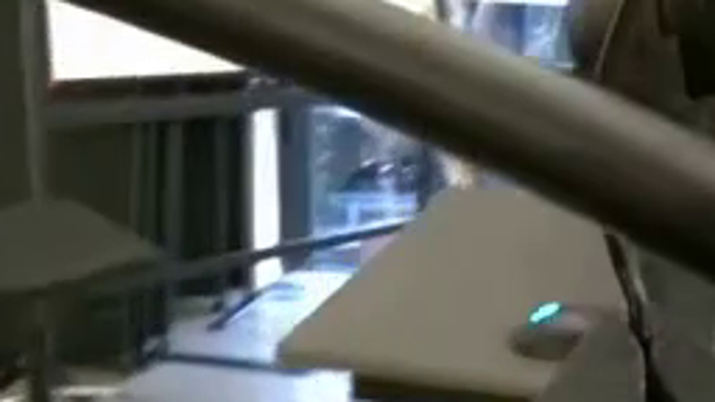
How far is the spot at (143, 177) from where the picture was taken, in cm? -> approximately 265.6cm
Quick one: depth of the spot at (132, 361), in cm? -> approximately 275.7cm
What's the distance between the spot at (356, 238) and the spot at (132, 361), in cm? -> approximately 87.5cm
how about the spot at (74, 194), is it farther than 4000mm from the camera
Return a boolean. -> false
